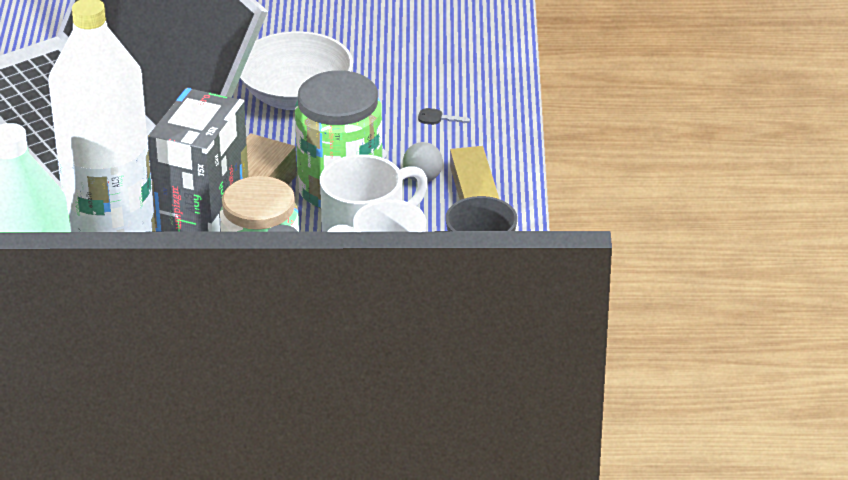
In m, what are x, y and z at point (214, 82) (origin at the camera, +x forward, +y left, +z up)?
(2.598, 0.220, 0.165)

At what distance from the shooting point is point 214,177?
2.441m

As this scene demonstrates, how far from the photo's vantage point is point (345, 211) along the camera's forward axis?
247.2cm

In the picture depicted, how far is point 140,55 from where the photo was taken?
2.700m

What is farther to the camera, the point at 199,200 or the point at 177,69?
the point at 177,69

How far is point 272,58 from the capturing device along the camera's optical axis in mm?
2772

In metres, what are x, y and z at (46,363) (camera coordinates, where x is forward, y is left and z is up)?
(1.867, 0.285, -0.093)

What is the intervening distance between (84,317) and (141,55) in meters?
0.900

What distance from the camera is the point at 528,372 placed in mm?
1871

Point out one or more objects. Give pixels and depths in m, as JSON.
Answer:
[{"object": "jar", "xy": [334, 125], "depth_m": 2.512}, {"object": "key", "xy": [437, 116], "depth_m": 2.710}]

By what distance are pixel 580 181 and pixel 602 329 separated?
217.8cm

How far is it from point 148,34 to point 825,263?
58.98 inches

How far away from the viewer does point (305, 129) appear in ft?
8.289

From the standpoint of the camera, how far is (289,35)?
109.20 inches

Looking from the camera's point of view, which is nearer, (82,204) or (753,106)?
(82,204)

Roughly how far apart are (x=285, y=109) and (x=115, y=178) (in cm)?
36.3

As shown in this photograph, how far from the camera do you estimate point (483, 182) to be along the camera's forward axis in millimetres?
2581

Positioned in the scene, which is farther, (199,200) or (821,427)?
(821,427)
